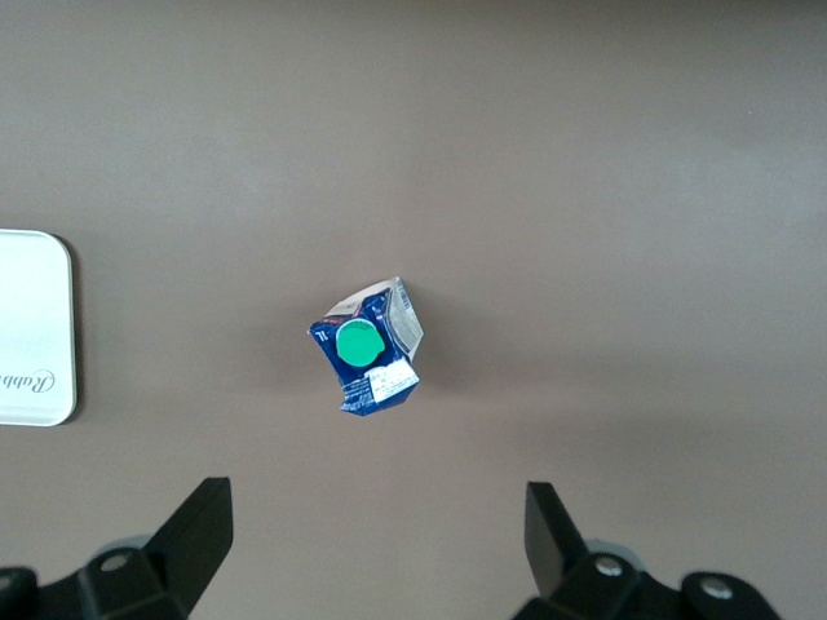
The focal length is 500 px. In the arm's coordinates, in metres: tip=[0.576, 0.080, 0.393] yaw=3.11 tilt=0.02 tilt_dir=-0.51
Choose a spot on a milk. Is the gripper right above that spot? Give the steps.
Milk: pixel (370, 348)
Spot straight below the gripper: (409, 339)
Gap right in the picture ≈ -0.027 m
Gap up in the picture ≈ 0.009 m
Picture right, in the arm's axes = (cos(yaw), sin(yaw)) = (cos(3.11), sin(3.11)) = (-1.000, 0.032)
Picture up, in the arm's axes = (-sin(yaw), cos(yaw)) = (-0.032, -1.000)
Move = gap right · picture right + gap up · picture up = -0.027 · (-1.000, 0.032) + 0.009 · (-0.032, -1.000) = (0.027, -0.010) m
Goal = tip + move = (0.576, 0.080) + (0.027, -0.010) = (0.603, 0.070) m
Length of the move = √(0.027² + (-0.010)²) = 0.029 m
Lined up (within 0.02 m)? 0.029 ≥ 0.02, so no
